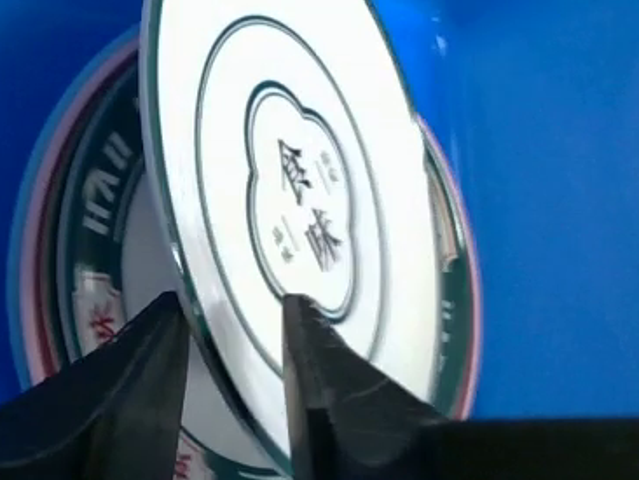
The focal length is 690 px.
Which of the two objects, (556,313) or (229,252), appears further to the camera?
(556,313)

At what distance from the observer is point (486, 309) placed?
351 mm

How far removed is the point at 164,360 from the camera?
111mm

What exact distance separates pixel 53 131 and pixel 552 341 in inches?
10.08

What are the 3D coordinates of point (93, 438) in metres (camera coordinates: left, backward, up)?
(0.024, -0.071, -0.021)

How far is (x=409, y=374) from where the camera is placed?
9.84 inches

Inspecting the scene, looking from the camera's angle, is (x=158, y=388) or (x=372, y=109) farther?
(x=372, y=109)

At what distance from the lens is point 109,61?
0.620 feet

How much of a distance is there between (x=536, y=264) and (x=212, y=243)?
0.227m

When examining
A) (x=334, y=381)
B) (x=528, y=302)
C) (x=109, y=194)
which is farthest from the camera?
(x=528, y=302)

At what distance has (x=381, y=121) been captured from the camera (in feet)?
0.824

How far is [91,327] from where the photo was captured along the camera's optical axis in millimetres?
173

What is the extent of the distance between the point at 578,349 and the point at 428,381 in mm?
107

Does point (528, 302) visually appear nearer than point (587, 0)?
No

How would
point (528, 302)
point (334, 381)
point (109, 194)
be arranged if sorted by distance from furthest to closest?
point (528, 302), point (109, 194), point (334, 381)

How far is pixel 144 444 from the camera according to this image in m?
0.090

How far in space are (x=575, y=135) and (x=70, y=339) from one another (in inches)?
9.93

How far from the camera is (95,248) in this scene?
0.577ft

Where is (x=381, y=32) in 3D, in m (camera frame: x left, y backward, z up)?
(-0.023, -0.253, 0.077)

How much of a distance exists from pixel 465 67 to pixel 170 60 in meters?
0.236

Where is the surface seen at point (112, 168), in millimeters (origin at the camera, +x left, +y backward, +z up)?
(56, -181, 19)

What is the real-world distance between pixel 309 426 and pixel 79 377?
0.034m

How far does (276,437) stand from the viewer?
5.94 inches
